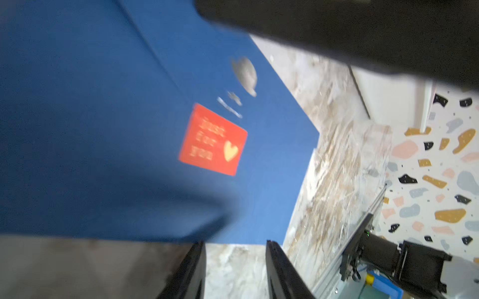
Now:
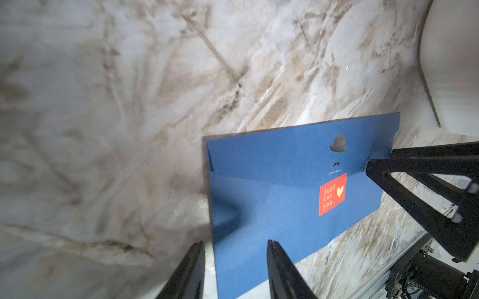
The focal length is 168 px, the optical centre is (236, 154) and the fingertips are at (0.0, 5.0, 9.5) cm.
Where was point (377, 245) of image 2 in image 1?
[328, 237]
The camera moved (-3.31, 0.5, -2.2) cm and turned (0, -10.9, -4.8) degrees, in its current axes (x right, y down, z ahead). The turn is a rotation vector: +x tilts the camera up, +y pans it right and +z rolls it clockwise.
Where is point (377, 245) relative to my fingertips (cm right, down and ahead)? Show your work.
Match in image 1: (328, 237)
Lens distortion: small
Without the rotation = (328, 237) rotated by (0, 10.9, 4.8) degrees = (366, 258)
Disparity in y = 258 - 245 = 13 px
Pixels from centre = 258 - 154 = 104 px
Depth = (focal length * move down - pixels from centre * move ahead) / disparity = (168 * 0.5 - 104 * (-2.2)) / 13 = (84 - (-228.8)) / 13 = 312.8 / 13 = 24.1 cm
Right of the camera ~ 20.3 cm
Down from the camera ~ 12.2 cm
Offset = (right, down, depth) - fingertips = (20.3, 12.2, 24.1) - (0.0, 5.0, 9.5) = (20.3, 7.2, 14.6) cm
Would closing now pinch that exact spot? no
